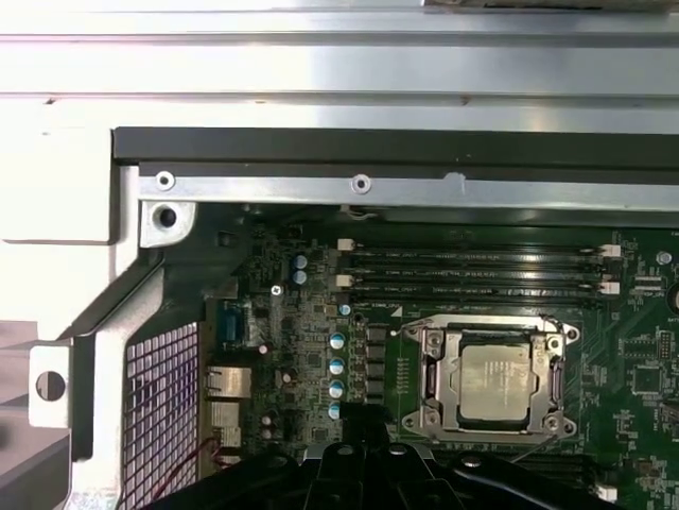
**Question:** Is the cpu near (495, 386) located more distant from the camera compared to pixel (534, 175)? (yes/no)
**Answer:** Yes

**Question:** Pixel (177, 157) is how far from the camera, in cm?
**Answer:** 10.7 cm

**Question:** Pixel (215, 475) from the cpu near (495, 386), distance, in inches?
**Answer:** 7.4 in

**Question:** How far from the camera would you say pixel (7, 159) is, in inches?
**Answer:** 4.2 in

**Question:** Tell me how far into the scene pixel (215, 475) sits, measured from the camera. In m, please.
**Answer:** 0.102 m

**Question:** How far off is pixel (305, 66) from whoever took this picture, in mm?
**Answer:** 279 mm

